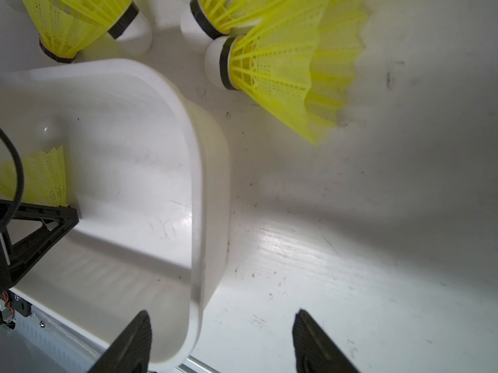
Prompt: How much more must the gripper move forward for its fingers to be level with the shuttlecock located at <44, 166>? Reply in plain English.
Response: Roughly 5.1 inches.

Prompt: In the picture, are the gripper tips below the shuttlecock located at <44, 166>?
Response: Yes.

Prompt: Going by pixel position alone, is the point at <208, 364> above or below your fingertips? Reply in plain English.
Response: In the image, the point at <208, 364> is below the fingertips.

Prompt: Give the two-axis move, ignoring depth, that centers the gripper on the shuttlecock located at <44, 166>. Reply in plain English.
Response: 6.3 inches left and 0.8 inches up in the end effector's frame.

